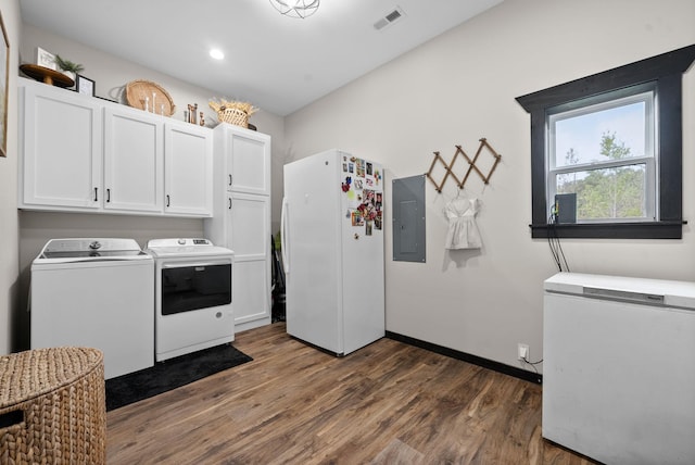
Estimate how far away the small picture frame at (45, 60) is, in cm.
240.2
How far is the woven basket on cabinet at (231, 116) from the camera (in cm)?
331.1
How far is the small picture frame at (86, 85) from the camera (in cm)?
255.8
